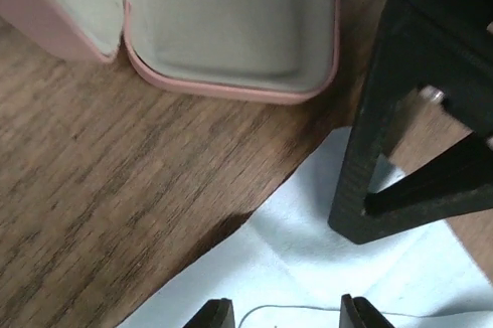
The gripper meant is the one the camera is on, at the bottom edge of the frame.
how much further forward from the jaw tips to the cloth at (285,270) 4.4 cm or so.
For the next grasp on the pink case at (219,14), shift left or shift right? My answer: left.
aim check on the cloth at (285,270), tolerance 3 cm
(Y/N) Y.
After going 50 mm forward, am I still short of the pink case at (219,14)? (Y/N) Y.
